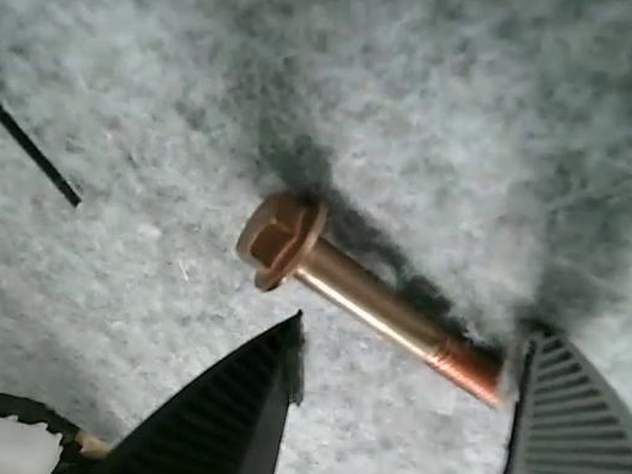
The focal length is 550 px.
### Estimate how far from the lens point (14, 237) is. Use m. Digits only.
0.142

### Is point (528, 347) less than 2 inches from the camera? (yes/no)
no

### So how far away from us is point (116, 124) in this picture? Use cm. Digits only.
10.6

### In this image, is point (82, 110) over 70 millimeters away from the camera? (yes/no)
yes

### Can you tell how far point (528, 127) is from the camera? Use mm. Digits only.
81

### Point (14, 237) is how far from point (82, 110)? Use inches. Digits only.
2.1

